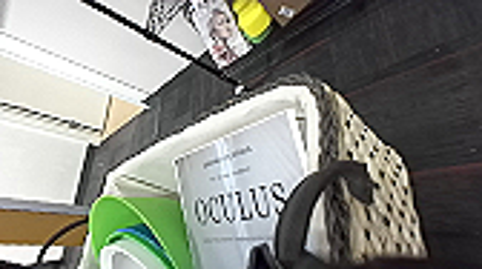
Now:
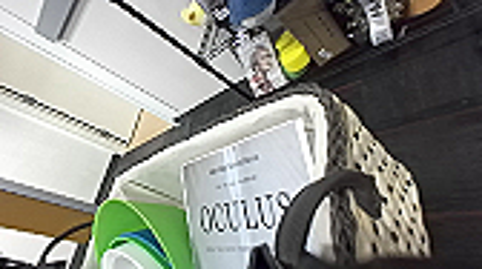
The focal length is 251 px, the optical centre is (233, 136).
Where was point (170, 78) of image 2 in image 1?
[129, 58]
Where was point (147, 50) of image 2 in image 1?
[96, 28]
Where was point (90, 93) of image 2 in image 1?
[50, 83]
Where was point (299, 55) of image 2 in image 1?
[259, 16]
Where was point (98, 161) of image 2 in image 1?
[74, 154]
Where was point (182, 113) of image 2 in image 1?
[150, 93]
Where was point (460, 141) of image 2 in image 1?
[433, 94]
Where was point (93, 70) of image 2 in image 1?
[40, 57]
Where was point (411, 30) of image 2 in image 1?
out of view
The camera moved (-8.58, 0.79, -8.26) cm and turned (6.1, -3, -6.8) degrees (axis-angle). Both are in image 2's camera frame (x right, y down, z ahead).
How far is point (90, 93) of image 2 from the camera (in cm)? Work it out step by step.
Same point in image 1: (50, 83)
Lens distortion: small
Without the rotation = (50, 83) rotated by (-6.1, 3, 6.8) degrees = (78, 92)
Disparity in x = 78 - 90 = -12 px
Pixels from centre = 78 - 233 = -155 px
Depth = (focal length · move right - pixels from centre · move ahead) / disparity = (251 · (-8.58) - (-155) · (-8.26)) / (-12) = (-2153.58 - 1280.3) / (-12) = -3433.88 / (-12) = 286.2 cm
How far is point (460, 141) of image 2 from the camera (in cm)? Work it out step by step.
Same point in image 1: (433, 94)
Lens distortion: small
Without the rotation = (433, 94) rotated by (-6.1, 3, 6.8) degrees = (456, 145)
Disparity in x = 456 - 460 = -4 px, too small to triangulate
Depth ≈ 78.8 cm
